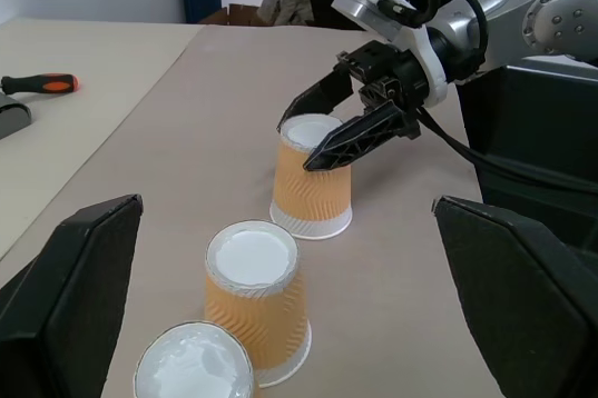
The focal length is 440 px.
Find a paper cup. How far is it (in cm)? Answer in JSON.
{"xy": [254, 276], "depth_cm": 23.1}
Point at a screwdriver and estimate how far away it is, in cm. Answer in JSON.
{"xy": [46, 83], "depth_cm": 56.5}
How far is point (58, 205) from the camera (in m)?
0.408
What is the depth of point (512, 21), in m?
0.316
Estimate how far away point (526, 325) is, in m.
0.070
